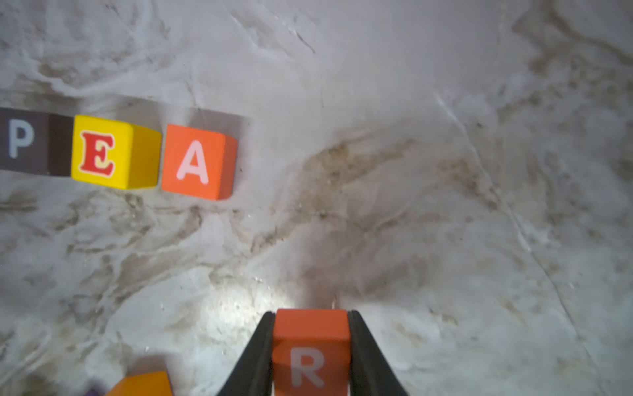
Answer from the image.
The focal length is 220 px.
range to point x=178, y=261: 12.4 cm.
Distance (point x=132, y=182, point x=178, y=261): 4.5 cm.
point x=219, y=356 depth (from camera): 12.6 cm.
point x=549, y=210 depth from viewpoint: 10.8 cm.
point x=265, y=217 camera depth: 11.9 cm.
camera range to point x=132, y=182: 10.6 cm.
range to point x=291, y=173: 11.6 cm.
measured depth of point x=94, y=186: 12.5 cm.
